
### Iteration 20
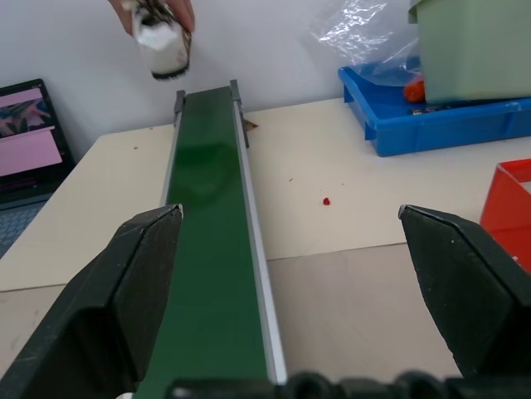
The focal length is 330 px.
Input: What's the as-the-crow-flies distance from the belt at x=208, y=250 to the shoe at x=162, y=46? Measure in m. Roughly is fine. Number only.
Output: 0.24
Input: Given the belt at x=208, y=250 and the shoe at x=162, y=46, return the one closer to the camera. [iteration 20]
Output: belt

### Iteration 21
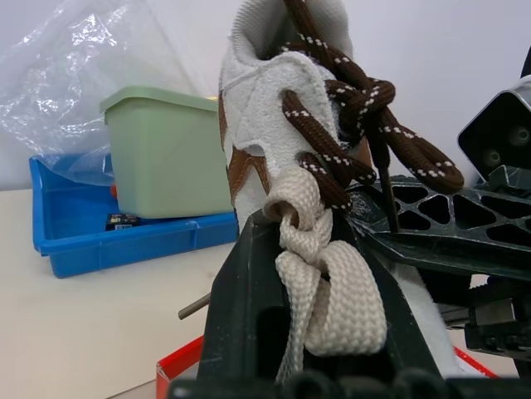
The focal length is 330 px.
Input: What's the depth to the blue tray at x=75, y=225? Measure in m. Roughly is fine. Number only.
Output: 0.45
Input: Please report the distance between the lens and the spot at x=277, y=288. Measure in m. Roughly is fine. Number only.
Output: 0.06
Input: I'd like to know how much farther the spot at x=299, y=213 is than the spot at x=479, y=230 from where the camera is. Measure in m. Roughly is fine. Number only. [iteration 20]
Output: 0.32
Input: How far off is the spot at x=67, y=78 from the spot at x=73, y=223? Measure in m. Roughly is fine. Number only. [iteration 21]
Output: 0.21
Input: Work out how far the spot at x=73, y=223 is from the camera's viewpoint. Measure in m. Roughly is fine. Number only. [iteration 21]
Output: 0.45
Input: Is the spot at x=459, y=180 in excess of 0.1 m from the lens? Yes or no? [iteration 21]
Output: no
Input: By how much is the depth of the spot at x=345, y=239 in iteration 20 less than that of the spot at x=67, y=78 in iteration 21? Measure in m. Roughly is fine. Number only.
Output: 0.12
